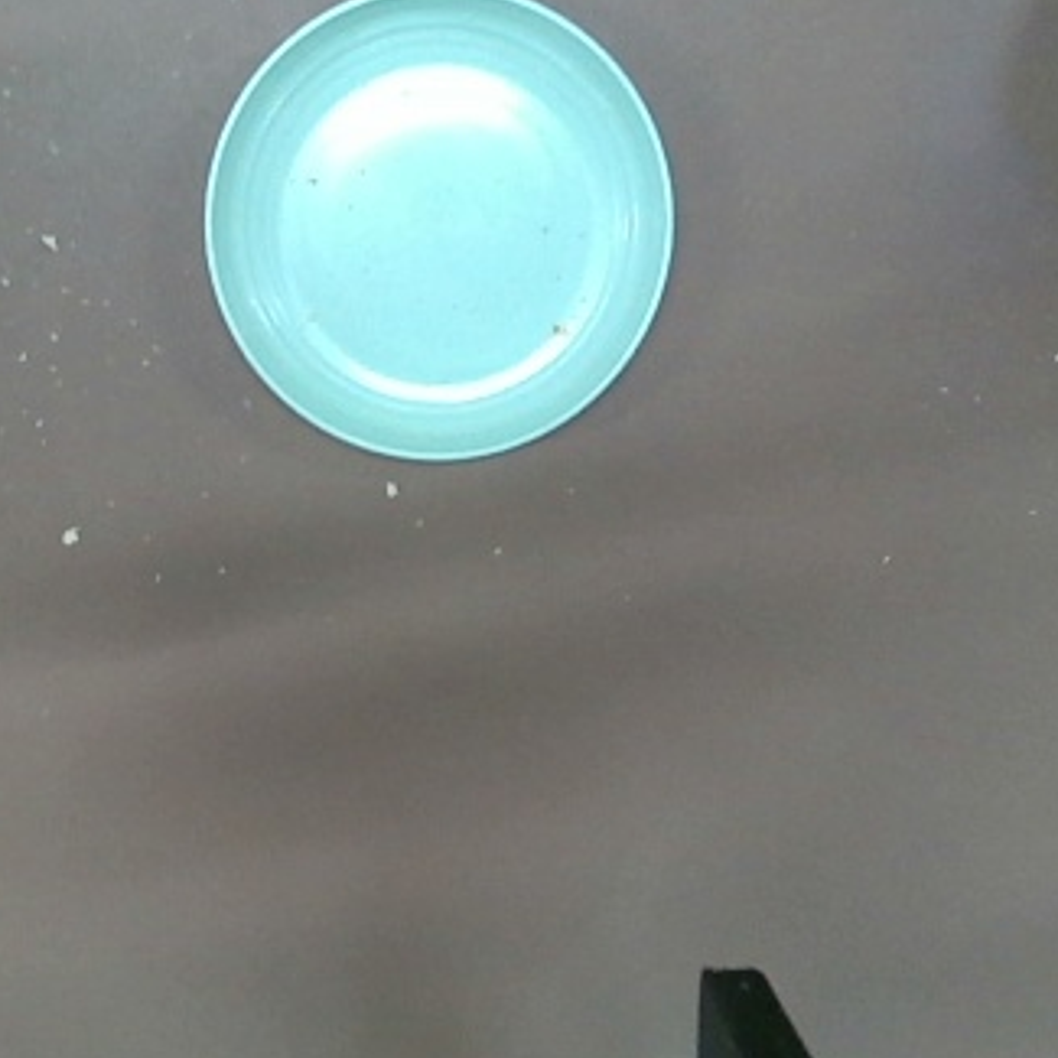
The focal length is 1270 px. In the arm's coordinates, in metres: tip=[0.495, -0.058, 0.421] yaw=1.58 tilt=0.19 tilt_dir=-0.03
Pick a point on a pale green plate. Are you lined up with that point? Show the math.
Pale green plate: pixel (444, 222)
Spot straight below the gripper: (392, 406)
Gap right in the image ≈ 0.024 m
Gap up in the image ≈ 0.079 m
Image right, in the arm's axes = (cos(yaw), sin(yaw)) = (cos(1.58), sin(1.58)) = (-0.009, 1.000)
Image up, in the arm's axes = (-sin(yaw), cos(yaw)) = (-1.000, -0.009)
Move = gap right * image right + gap up * image up = 0.024 * (-0.009, 1.000) + 0.079 * (-1.000, -0.009) = (-0.079, 0.023) m
Target = tip + move = (0.495, -0.058) + (-0.079, 0.023) = (0.416, -0.035) m
Length of the move = sqrt((-0.079)^2 + 0.023^2) = 0.082 m
Lined up (within 0.02 m)? 0.082 >= 0.02, so no
